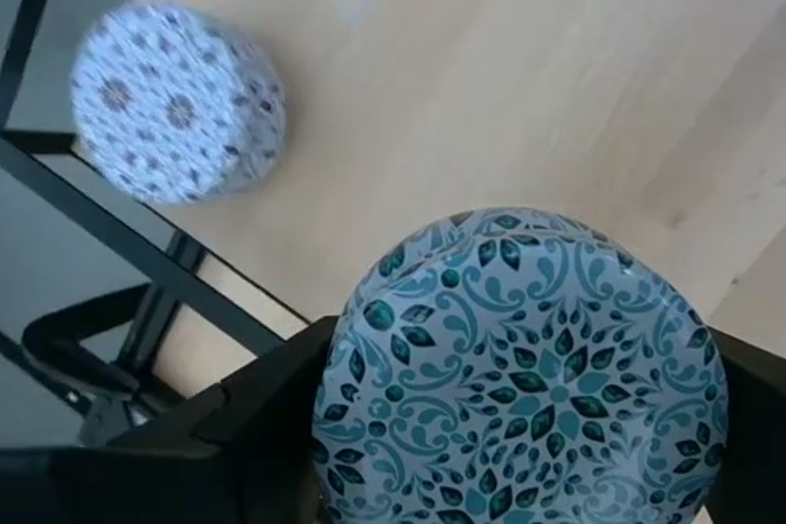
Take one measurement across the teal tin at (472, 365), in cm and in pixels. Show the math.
Real size ≈ 5.7 cm
Endpoints: (327, 365), (722, 365)
Size in pixels = 722 − 327 = 395 px
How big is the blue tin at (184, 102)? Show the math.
Real size ≈ 6.7 cm
Endpoints: (71, 102), (285, 102)
Size in pixels = 285 − 71 = 214 px
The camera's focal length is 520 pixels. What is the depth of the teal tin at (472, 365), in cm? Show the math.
Depth = focal length × real size / size in pixels = 520 × 5.7 / 395 = 7.5 cm
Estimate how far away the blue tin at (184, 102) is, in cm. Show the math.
Depth = focal length × real size / size in pixels = 520 × 6.7 / 214 = 16.3 cm
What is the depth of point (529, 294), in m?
0.071
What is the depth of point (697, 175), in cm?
29.8
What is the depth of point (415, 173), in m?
0.182
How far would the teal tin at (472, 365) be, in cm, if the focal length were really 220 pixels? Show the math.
Depth = focal length × real size / size in pixels = 220 × 5.7 / 395 = 3.2 cm
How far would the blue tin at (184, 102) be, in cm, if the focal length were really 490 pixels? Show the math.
Depth = focal length × real size / size in pixels = 490 × 6.7 / 214 = 15.3 cm
